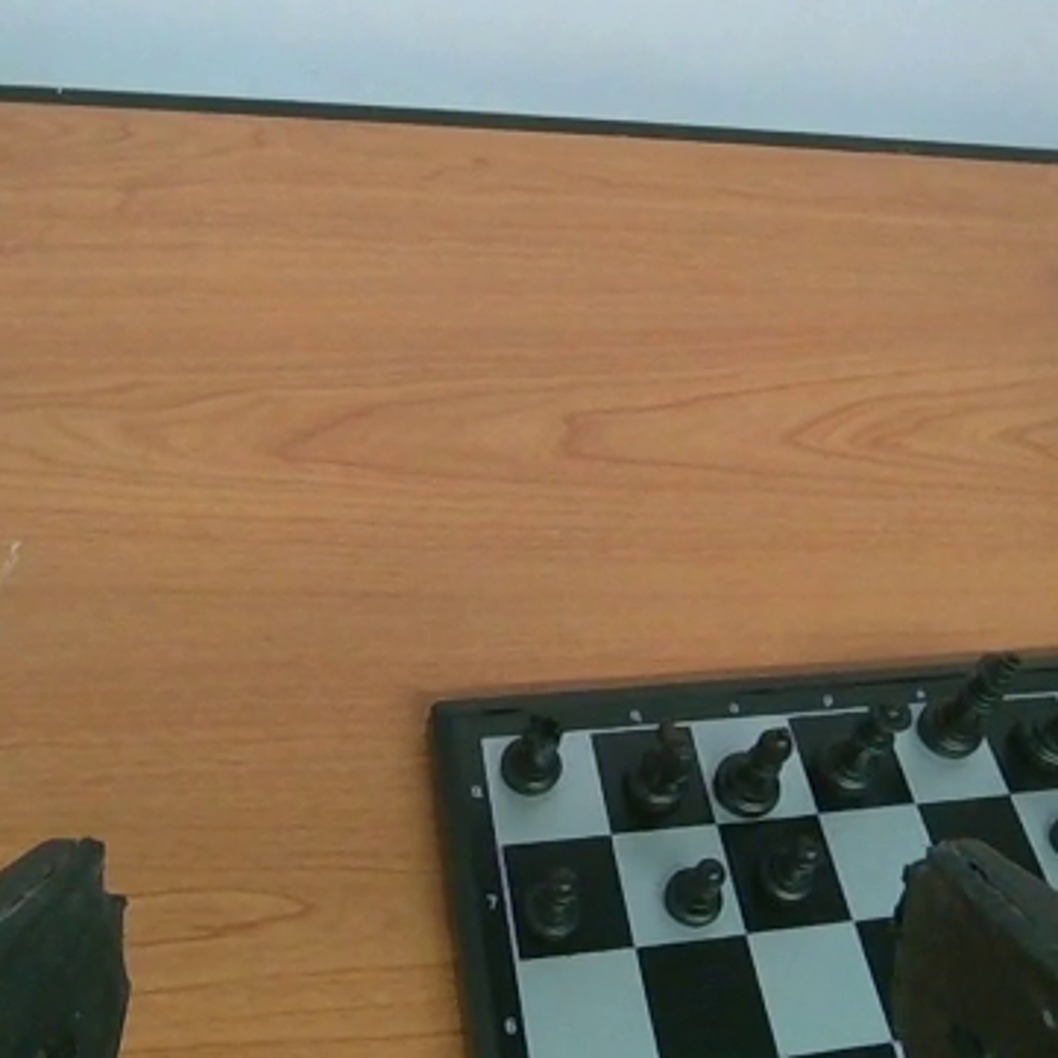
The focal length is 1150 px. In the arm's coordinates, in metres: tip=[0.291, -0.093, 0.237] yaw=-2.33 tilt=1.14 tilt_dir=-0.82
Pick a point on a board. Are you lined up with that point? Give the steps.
Board: at (655, 1053)
Spot straight below the gripper: below the picture
Offset right in the picture ≈ 0.066 m
Offset up in the picture ≈ 0.045 m
Picture right, in the arm's axes = (cos(yaw), sin(yaw)) = (cos(-2.33), sin(-2.33)) = (-0.688, -0.725)
Picture up, in the arm's axes = (-sin(yaw), cos(yaw)) = (0.725, -0.688)
Move = offset right · picture right + offset up · picture up = 0.066 · (-0.688, -0.725) + 0.045 · (0.725, -0.688) = (-0.013, -0.079) m
Target = tip + move = (0.291, -0.093) + (-0.013, -0.079) = (0.278, -0.172) m
Length of the move = √((-0.013)² + (-0.079)²) = 0.080 m
Lined up (within 0.02 m)? 0.080 ≥ 0.02, so no
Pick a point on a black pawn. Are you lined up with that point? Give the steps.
Black pawn: at (745, 775)
Spot straight below the gripper: below the picture
Offset right in the picture ≈ 0.096 m
Offset up in the picture ≈ 0.118 m
Picture right, in the arm's axes = (cos(yaw), sin(yaw)) = (cos(-2.33), sin(-2.33)) = (-0.688, -0.725)
Picture up, in the arm's axes = (-sin(yaw), cos(yaw)) = (0.725, -0.688)
Move = offset right · picture right + offset up · picture up = 0.096 · (-0.688, -0.725) + 0.118 · (0.725, -0.688) = (0.020, -0.151) m
Target = tip + move = (0.291, -0.093) + (0.020, -0.151) = (0.311, -0.244) m
Length of the move = √(0.020² + (-0.151)²) = 0.152 m
Lined up (within 0.02 m)? 0.152 ≥ 0.02, so no
